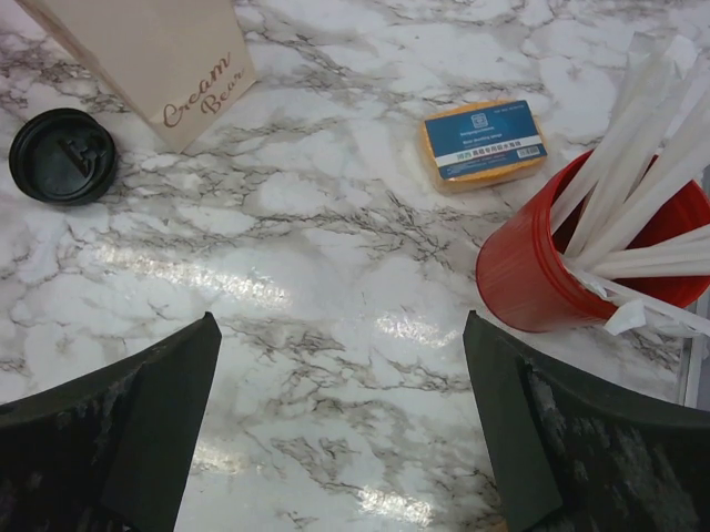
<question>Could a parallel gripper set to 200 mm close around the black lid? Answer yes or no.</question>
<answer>Yes.</answer>
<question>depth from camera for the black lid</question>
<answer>412 mm.</answer>
